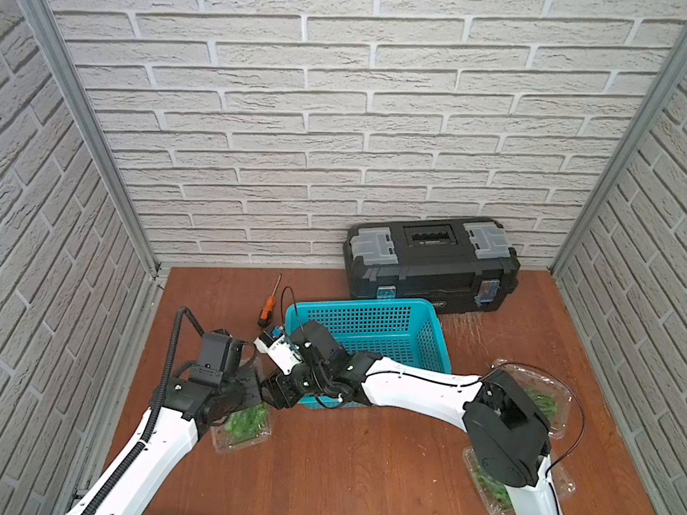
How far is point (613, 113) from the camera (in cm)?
91.9
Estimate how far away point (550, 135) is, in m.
0.965
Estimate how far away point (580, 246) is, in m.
1.166
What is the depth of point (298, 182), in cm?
106.6
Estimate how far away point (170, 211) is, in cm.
112.8
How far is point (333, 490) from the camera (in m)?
0.847
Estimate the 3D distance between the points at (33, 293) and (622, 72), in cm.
122.1
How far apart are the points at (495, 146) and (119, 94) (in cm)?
83.5
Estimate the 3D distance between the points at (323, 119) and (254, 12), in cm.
23.9
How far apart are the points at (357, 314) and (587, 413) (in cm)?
56.3
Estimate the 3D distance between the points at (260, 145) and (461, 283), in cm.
57.4
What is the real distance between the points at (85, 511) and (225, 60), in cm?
81.4
